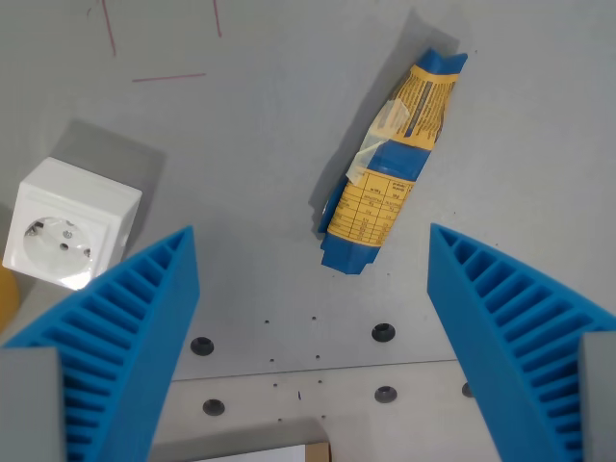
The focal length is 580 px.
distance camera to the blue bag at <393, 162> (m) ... 0.362
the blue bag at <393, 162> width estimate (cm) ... 4.1
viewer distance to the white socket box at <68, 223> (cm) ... 36.6
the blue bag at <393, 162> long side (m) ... 0.147
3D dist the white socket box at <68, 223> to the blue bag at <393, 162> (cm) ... 20.5
